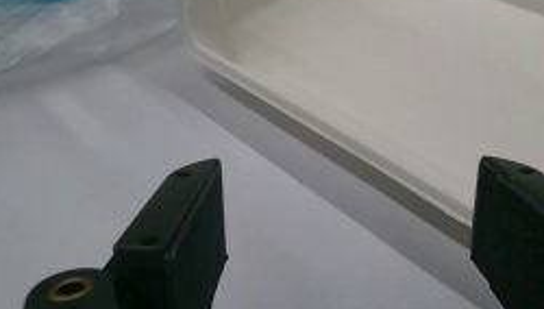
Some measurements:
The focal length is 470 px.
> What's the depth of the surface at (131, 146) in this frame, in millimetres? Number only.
220
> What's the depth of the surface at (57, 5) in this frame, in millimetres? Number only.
247
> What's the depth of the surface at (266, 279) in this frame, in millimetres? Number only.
169
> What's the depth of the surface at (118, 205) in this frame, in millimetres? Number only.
197
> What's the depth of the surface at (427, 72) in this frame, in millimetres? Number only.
241
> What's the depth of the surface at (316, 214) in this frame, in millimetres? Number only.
187
